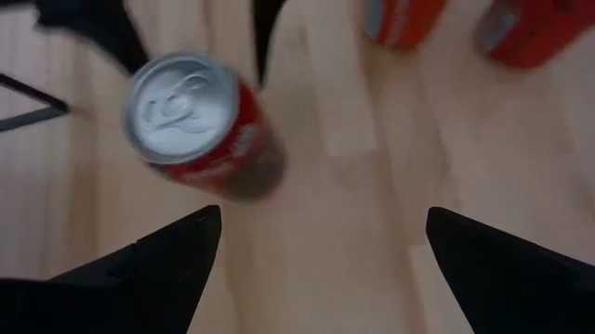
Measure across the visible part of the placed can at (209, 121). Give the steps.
Actual size ~ 5.4 cm
Edge pixels: (189, 184), (227, 68)
Apparent size = sqrt((227 - 189)**2 + (184 - 68)**2) = 122 px
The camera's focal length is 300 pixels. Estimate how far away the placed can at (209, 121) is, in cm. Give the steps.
Distance = focal length * actual size / apparent size = 300 * 5.4 / 122 = 13.3 cm
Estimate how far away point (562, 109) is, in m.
0.235
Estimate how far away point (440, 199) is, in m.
0.231
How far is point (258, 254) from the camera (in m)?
0.238
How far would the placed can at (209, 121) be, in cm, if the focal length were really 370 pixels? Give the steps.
Distance = focal length * actual size / apparent size = 370 * 5.4 / 122 = 16.4 cm
